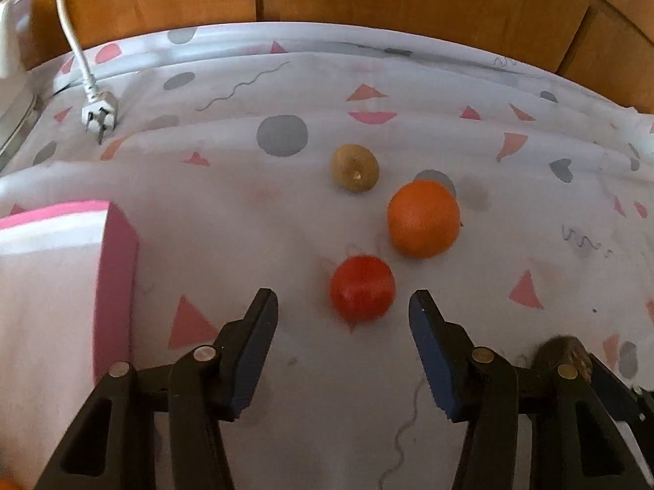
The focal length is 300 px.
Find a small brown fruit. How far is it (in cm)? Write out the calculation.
Pixel: (355, 168)
Edges: (330, 168), (379, 168)
Apparent size = 379 − 330 = 49 px
Real size ≈ 2.7 cm
Distance = focal length × real size ÷ apparent size = 300 × 2.7 ÷ 49 = 16.5 cm
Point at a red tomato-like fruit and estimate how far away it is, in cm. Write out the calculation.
Pixel: (362, 288)
Edges: (352, 256), (371, 321)
Apparent size = √((371 − 352)² + (321 − 256)²) = 68 px
Real size ≈ 3.0 cm
Distance = focal length × real size ÷ apparent size = 300 × 3.0 ÷ 68 = 13.2 cm
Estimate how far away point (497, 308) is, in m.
0.143
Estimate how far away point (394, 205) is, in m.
0.141
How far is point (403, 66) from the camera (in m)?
0.249
